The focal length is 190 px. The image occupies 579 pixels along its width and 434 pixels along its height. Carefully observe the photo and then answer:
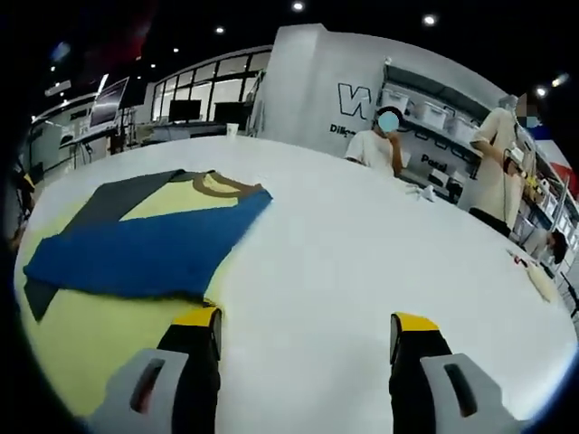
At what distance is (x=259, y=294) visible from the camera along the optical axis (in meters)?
0.146

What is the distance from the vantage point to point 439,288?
18.5 centimetres

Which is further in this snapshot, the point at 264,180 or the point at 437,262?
the point at 264,180

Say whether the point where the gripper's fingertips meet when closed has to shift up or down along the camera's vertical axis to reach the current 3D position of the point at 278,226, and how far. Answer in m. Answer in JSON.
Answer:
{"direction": "up", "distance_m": 0.054}

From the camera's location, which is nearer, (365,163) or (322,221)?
(322,221)

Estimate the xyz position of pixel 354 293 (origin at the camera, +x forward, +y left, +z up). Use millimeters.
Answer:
(166, -51, -63)

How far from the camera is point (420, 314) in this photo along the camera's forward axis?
0.148m

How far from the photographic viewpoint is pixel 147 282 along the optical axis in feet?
0.382

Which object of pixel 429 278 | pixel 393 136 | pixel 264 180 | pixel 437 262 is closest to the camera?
pixel 429 278

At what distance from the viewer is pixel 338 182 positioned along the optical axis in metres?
0.490

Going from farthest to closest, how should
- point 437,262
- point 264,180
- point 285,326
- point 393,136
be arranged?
1. point 393,136
2. point 264,180
3. point 437,262
4. point 285,326

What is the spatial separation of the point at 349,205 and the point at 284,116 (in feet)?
8.128

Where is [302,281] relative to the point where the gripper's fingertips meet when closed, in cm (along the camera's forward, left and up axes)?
(4.1, 0.9, 0.4)

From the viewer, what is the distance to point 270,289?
0.501 ft

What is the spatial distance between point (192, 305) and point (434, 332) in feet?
0.517

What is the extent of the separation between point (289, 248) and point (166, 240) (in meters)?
0.136

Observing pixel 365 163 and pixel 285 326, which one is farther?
pixel 365 163

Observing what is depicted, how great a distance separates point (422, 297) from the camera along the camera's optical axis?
17.1cm

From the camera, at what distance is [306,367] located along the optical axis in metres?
0.099

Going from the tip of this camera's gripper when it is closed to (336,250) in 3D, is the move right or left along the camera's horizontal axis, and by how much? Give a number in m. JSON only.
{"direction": "right", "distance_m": 0.032}

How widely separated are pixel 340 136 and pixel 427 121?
127.0 centimetres

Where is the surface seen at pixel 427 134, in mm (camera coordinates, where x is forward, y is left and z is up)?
(1773, -1574, 1132)

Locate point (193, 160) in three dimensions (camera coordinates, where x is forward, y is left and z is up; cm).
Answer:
(45.4, 30.1, 18.4)

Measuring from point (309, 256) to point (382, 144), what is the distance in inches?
57.18

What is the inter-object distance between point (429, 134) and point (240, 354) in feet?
8.492

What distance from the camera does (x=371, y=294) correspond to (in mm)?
167

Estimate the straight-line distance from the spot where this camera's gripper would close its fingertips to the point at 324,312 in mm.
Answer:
22
